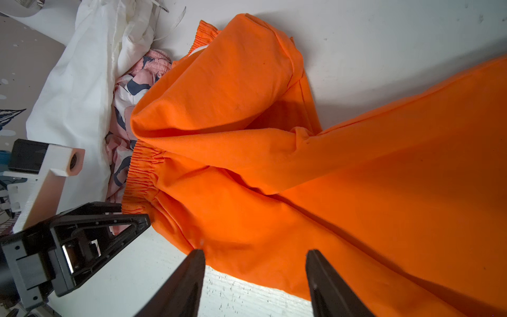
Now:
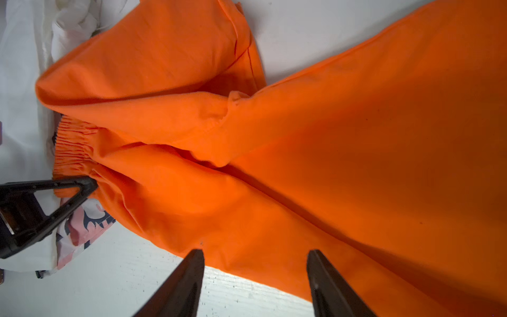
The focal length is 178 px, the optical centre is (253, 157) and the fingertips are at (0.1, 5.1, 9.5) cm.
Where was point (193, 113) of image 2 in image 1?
[264, 148]
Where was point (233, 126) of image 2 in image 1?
[300, 161]
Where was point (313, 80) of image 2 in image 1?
[377, 124]
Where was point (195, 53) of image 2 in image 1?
[258, 88]
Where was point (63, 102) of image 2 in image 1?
[149, 134]
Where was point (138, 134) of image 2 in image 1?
[211, 164]
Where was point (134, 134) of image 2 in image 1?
[208, 164]
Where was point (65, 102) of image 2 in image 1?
[150, 133]
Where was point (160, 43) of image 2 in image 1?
[230, 80]
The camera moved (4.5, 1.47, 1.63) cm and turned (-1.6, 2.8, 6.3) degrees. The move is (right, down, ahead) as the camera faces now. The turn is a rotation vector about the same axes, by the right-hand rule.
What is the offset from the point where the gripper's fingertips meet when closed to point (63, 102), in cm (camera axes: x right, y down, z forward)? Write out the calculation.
In image 1: (149, 134)
Lens distortion: small
Corrected for the turn = (149, 134) rotated by (1.6, -2.8, -6.3) degrees = (134, 141)
Parallax in x = 134 − 63 = 71 px
Pixels from centre = 134 − 253 = -119 px
Depth = (focal length × move right − pixels from centre × move ahead) ÷ parallax = (178 × 4.5 − (-119) × 1.63) ÷ 71 = (801 − (-193.97)) ÷ 71 = 994.97 ÷ 71 = 14.0 cm
Right of the camera ≈ -15.0 cm
Down from the camera ≈ -4.0 cm
Offset = (right, down, depth) − fingertips = (-15.0, -4.0, 14.0) − (0.1, 5.1, 9.5) = (-15.1, -9.1, 4.5) cm
Between the fingers? no
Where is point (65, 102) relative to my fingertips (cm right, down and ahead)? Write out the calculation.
In image 1: (150, 133)
Lens distortion: small
Corrected for the turn = (150, 133) rotated by (1.6, -2.8, -6.3) degrees = (135, 139)
Parallax in x = 135 − 65 = 70 px
Pixels from centre = 135 − 253 = -118 px
Depth = (focal length × move right − pixels from centre × move ahead) ÷ parallax = (178 × 4.5 − (-118) × 1.63) ÷ 70 = (801 − (-192.34)) ÷ 70 = 993.34 ÷ 70 = 14.2 cm
Right of the camera ≈ -15.1 cm
Down from the camera ≈ -4.1 cm
Offset = (right, down, depth) − fingertips = (-15.1, -4.1, 14.2) − (0.1, 5.1, 9.5) = (-15.2, -9.2, 4.7) cm
Between the fingers? no
